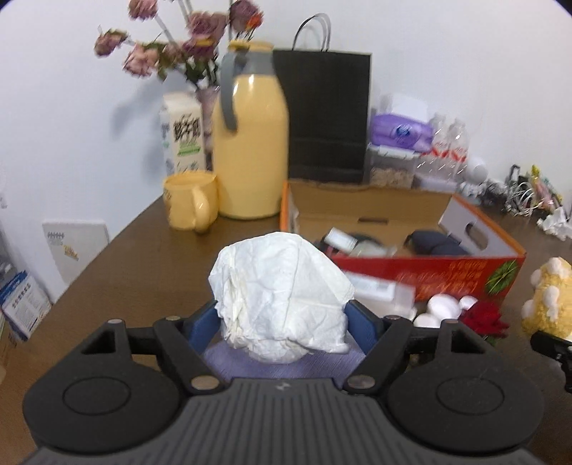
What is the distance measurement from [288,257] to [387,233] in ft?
1.132

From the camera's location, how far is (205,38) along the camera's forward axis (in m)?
0.361

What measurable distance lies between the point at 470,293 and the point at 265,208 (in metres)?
0.353

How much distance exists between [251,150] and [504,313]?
0.450 meters

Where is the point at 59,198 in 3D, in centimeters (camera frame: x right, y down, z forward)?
(-86.9, -15.8, 75.0)

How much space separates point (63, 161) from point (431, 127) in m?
1.121

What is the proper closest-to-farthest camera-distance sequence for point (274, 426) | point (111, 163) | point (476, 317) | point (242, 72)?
1. point (274, 426)
2. point (476, 317)
3. point (242, 72)
4. point (111, 163)

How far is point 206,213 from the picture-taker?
38.7 centimetres

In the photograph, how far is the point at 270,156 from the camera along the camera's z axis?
1.426ft

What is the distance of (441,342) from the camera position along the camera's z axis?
0.077 metres

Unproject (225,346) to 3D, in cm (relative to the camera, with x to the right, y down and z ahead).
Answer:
(-4.9, 9.0, 20.7)

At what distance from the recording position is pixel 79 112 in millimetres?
602

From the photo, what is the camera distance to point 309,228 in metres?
0.440

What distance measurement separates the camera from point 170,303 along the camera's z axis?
28.0cm

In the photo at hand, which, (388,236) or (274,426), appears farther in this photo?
(388,236)

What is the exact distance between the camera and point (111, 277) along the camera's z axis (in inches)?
12.28

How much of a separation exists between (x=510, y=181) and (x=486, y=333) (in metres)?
0.717

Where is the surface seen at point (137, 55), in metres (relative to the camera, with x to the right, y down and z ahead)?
(-0.267, -0.333, 0.345)

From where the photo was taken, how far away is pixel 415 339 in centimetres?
9.1

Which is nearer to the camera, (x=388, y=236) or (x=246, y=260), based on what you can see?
(x=246, y=260)

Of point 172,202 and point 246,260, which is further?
point 172,202

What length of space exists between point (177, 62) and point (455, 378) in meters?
0.626

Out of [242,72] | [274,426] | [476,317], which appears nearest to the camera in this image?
[274,426]
